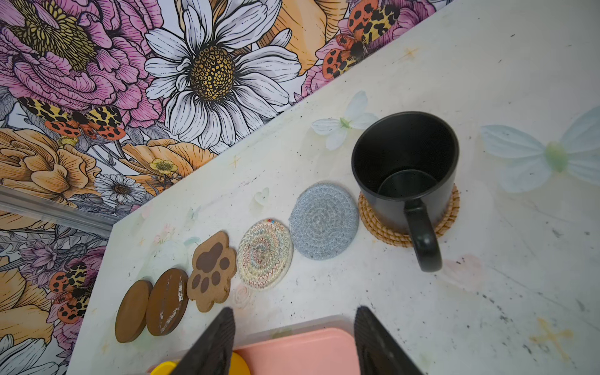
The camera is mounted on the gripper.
nearer the camera? the surface at [277, 228] or the surface at [61, 248] Answer: the surface at [277, 228]
Estimate the camera's range to the surface at [82, 149]. (Unit: inches) Roughly is fine. Answer: roughly 19 in
Q: distance between the black mug near [404, 169] and the surface at [82, 149]? (Unit: inches) Roughly is fine. Answer: roughly 26 in
Find the depth of the surface at [363, 65]. (Unit: inches) Roughly is fine. Answer: roughly 15 in
Which has more distance from the camera: the black mug near [404, 169] or the surface at [316, 90]? Answer: the surface at [316, 90]
What's the camera's distance to the surface at [428, 23]? (Unit: inches) Roughly is fine. Answer: roughly 14 in
Camera-to-surface at [391, 264] range? (Unit: inches) Roughly is fine. Answer: roughly 9 in
What distance separates the surface at [61, 248] from the surface at [391, 264]? (Unit: inches) Roughly is fine. Answer: roughly 34 in
